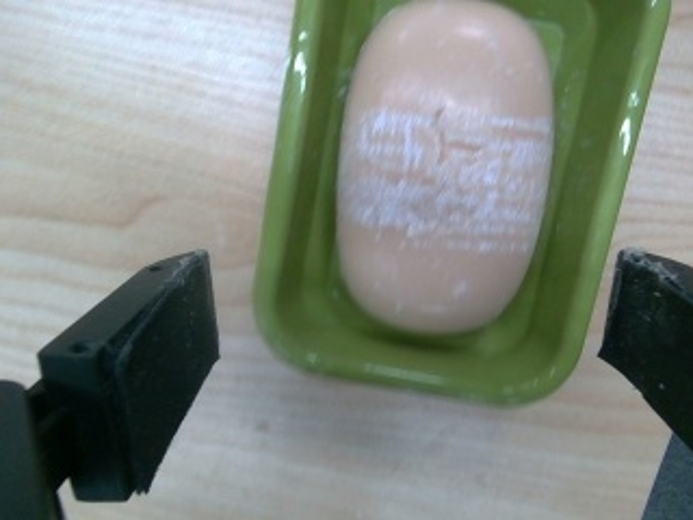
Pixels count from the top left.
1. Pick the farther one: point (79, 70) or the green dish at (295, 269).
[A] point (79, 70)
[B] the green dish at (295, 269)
A
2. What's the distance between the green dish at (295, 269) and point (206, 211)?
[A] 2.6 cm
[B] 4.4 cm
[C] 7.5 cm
B
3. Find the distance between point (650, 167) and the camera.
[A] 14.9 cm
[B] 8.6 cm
A
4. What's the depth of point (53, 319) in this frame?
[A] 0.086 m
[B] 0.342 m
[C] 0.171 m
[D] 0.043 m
C
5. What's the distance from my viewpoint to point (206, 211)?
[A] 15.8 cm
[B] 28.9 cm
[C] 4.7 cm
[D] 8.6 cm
A
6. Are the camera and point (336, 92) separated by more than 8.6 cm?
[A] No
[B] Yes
B
